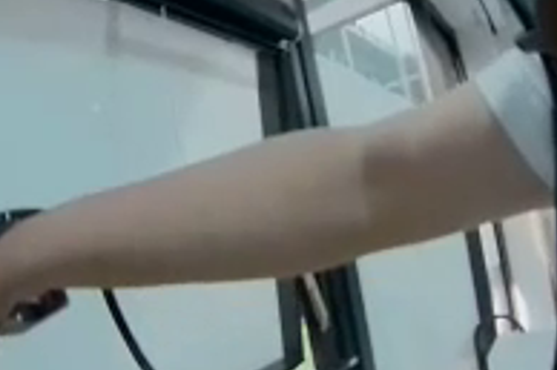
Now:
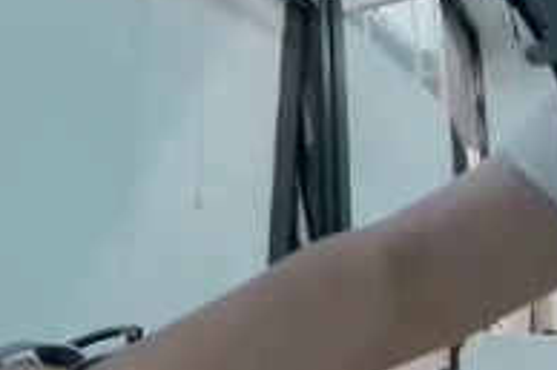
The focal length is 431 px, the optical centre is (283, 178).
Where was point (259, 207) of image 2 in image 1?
hidden
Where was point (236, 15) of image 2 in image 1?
[207, 75]
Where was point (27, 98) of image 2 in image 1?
[14, 203]
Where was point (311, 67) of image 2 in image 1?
[289, 108]
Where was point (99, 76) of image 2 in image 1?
[81, 166]
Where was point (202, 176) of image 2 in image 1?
hidden
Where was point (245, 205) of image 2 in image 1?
hidden
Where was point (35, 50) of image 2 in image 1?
[15, 153]
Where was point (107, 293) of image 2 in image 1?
out of view
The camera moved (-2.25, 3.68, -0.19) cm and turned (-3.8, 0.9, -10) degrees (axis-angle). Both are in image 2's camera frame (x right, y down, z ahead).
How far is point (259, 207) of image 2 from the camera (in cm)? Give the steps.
Match in image 1: hidden, so can't triangulate
Depth ≈ 77.8 cm
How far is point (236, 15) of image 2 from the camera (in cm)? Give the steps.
Match in image 1: (207, 75)
Lens distortion: too large to triangulate
Depth ≈ 74.3 cm
